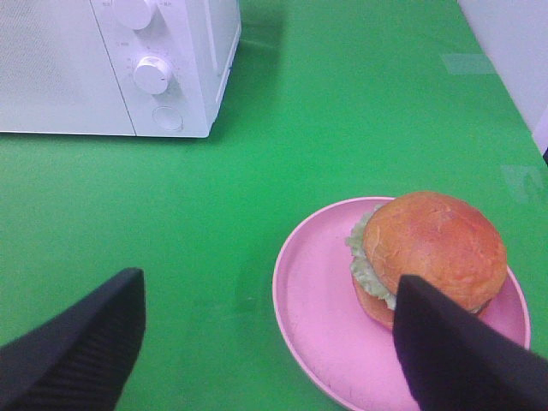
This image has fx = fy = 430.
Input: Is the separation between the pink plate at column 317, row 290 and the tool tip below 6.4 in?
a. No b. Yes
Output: a
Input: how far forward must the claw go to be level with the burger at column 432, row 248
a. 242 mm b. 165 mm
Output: b
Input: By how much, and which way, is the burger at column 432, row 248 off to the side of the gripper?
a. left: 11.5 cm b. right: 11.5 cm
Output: b
